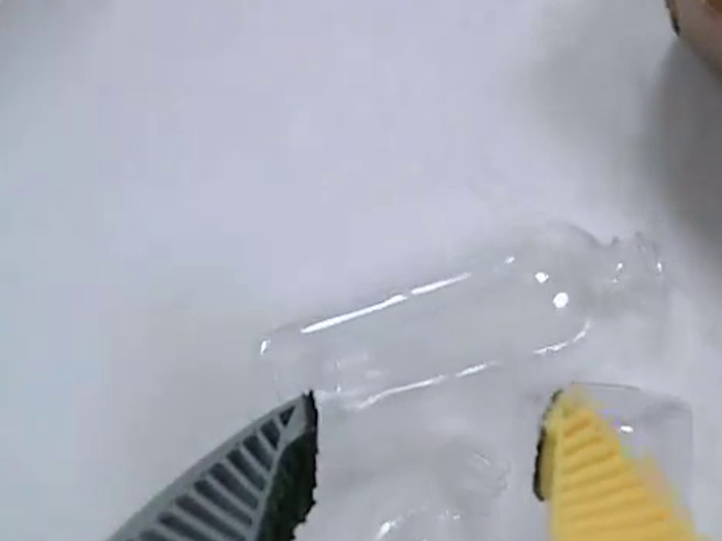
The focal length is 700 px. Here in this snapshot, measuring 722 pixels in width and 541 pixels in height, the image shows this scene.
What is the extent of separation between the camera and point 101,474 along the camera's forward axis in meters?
0.267

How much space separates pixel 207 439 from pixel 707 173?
181 mm

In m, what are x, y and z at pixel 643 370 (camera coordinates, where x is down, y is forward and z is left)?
(0.028, 0.191, -0.078)

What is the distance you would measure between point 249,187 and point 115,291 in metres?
0.069

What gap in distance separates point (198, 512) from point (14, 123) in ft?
0.793

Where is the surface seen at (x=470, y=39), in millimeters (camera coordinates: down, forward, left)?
(-69, 214, -33)

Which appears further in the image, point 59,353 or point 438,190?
point 59,353

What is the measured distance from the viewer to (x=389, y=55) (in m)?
0.225

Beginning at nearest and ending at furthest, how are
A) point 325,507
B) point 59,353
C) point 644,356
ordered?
point 644,356, point 325,507, point 59,353

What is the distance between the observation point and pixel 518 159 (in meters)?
0.207

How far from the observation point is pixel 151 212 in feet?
0.856

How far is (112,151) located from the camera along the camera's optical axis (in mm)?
269

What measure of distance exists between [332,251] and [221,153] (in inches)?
2.19

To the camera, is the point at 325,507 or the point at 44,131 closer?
the point at 325,507

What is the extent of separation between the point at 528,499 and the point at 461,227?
8.3 centimetres

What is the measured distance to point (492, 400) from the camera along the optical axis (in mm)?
208

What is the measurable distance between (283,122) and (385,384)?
94 mm

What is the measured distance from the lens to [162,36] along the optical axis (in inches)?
10.25

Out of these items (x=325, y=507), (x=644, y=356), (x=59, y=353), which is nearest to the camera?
(x=644, y=356)

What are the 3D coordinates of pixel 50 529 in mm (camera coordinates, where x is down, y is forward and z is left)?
(103, 277, 123)

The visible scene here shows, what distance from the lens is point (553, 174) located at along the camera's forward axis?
203mm

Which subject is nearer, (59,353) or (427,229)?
(427,229)

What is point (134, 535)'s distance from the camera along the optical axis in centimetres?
9.3
